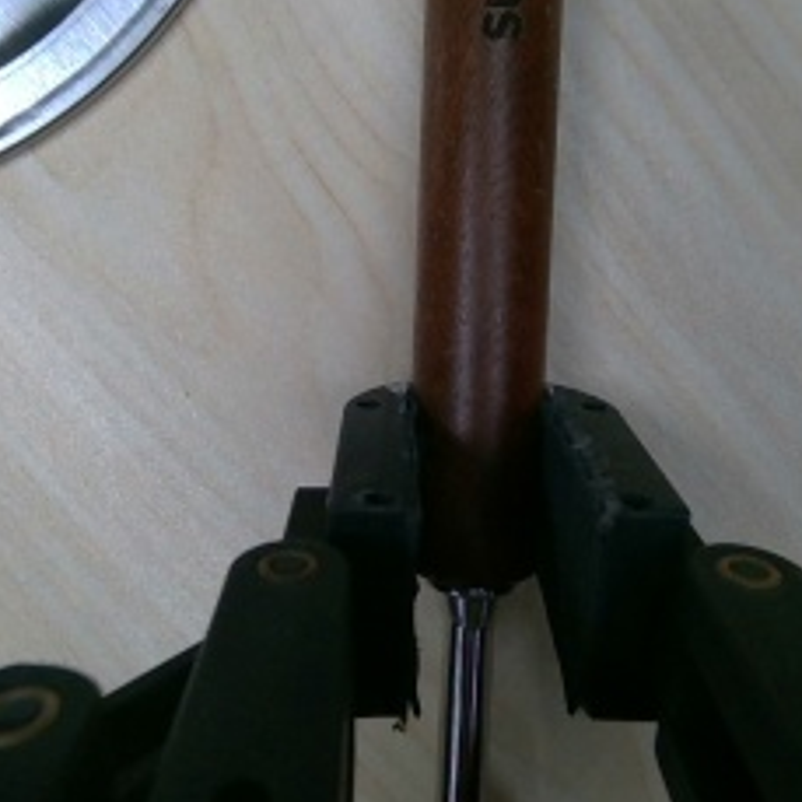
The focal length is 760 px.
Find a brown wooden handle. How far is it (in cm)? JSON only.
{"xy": [488, 5], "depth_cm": 8.0}
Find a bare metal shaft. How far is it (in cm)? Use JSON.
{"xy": [467, 600], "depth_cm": 8.7}
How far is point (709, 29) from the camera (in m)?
0.112
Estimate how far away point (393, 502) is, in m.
0.072
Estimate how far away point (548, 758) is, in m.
0.116
